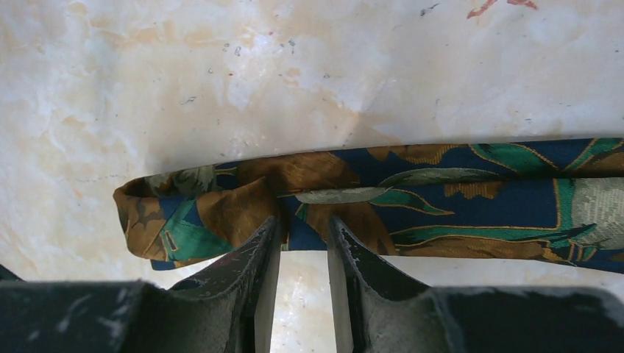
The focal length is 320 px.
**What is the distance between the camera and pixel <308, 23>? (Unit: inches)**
Roughly 5.4 inches.

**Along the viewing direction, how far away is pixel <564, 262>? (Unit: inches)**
Roughly 4.7 inches.

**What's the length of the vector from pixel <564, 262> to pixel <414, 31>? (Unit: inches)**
Roughly 4.1 inches.

